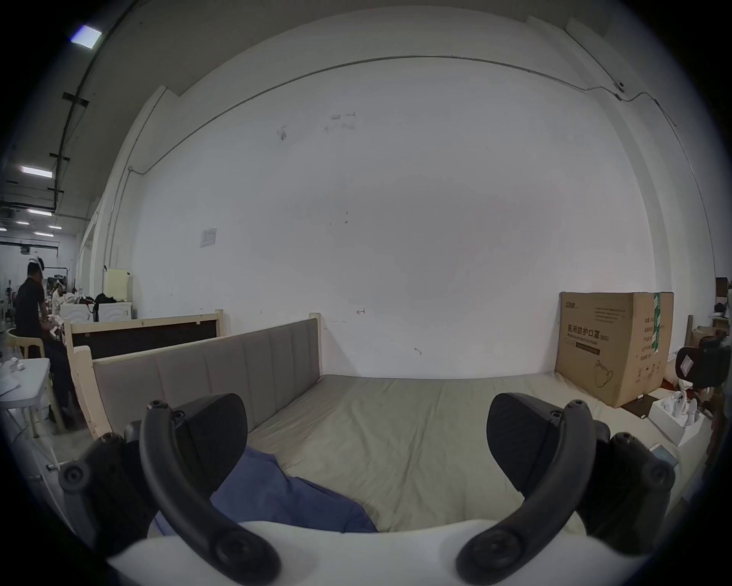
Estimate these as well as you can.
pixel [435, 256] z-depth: 1.16 m
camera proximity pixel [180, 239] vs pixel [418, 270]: Pixel [418, 270]
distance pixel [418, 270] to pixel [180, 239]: 2.29 m
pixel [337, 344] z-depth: 1.28 m
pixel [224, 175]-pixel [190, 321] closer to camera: Pixel [190, 321]
